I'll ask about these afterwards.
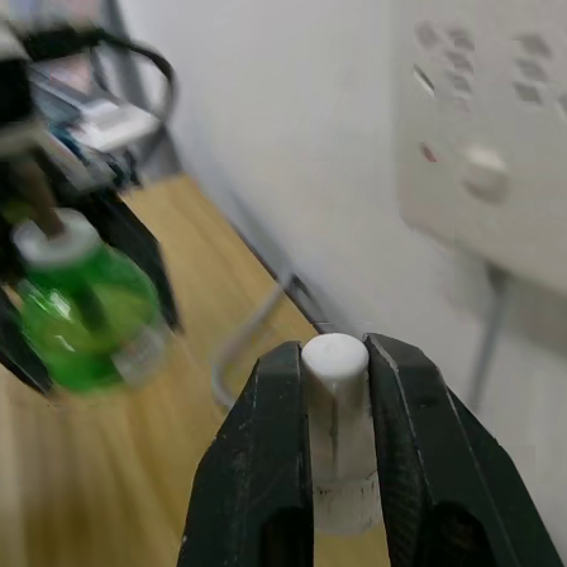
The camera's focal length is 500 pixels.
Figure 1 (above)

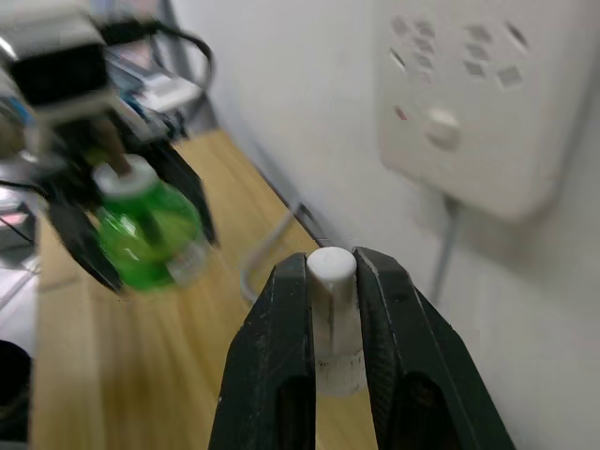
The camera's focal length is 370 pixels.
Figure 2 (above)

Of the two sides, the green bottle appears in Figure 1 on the left.
